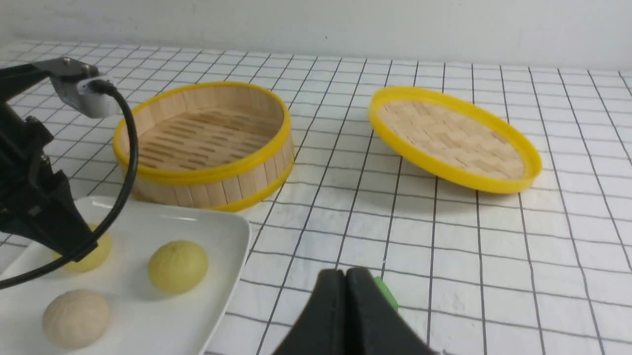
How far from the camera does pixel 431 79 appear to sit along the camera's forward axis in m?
0.786

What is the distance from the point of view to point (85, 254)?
355mm

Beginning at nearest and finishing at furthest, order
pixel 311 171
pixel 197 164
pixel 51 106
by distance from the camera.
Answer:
pixel 197 164
pixel 311 171
pixel 51 106

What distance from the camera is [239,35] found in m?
0.901

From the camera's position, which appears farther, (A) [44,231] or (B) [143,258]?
(B) [143,258]

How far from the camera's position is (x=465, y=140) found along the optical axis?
0.610m

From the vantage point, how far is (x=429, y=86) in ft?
2.515

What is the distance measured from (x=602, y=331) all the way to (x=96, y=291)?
47.3 centimetres

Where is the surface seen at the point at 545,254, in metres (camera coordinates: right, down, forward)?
(0.227, 0.072, 0.466)

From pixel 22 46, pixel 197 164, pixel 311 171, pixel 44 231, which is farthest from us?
pixel 22 46

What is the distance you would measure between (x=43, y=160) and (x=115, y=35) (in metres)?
0.736

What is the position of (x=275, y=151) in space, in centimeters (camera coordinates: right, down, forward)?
(-6.0, -4.2, 54.4)

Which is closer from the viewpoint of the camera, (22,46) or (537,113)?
(537,113)

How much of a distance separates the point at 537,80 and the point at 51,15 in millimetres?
994

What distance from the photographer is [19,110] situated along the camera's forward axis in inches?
30.56

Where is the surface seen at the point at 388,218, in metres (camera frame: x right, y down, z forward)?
(0.073, 0.038, 0.521)

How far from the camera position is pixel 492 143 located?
0.614 m

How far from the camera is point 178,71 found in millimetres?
858

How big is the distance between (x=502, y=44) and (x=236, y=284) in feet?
2.101

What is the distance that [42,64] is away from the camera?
310 mm

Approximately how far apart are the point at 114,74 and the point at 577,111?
31.86 inches

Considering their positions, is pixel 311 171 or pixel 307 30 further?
pixel 307 30

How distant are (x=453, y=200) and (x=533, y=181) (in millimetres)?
93
